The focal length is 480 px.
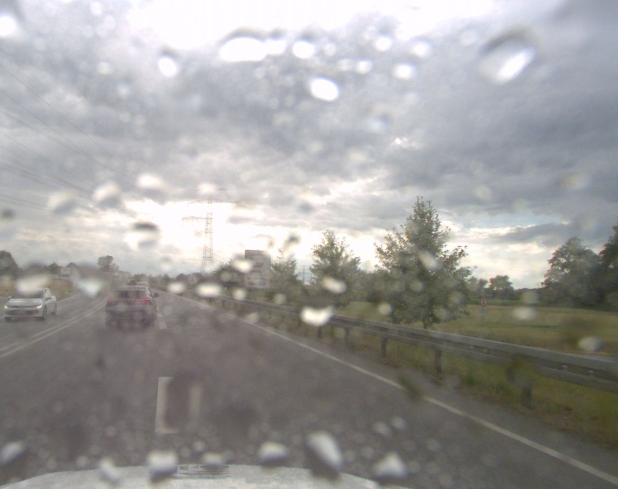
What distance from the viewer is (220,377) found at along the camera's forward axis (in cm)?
767

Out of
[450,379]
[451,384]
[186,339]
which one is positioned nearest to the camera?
[451,384]

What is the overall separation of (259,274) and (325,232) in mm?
4626

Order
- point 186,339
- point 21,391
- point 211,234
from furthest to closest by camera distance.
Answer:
point 211,234, point 186,339, point 21,391

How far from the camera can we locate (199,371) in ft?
27.1

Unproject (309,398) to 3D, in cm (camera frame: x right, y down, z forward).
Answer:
(-4, 200, 651)

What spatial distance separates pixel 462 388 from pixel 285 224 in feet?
74.0

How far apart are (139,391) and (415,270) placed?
47.2 ft

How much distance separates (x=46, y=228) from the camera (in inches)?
1496

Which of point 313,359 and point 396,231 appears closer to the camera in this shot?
point 313,359

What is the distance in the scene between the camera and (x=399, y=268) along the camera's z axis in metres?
19.8

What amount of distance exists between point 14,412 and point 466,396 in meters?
5.86

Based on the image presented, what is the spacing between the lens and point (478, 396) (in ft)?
23.6

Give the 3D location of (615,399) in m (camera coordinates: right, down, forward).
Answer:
(3.40, 1.80, 6.62)

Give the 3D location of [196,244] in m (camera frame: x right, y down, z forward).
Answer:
(-6.89, -0.04, 28.75)

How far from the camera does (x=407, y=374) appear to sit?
28.0 ft

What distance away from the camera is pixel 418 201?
1959cm

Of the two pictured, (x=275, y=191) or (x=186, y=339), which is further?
(x=275, y=191)

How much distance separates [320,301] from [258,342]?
16707 millimetres

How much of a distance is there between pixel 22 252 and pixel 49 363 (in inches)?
1356

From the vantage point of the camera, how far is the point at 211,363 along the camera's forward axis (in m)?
9.26

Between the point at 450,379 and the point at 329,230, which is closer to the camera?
the point at 450,379

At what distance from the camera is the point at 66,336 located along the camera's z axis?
529 inches
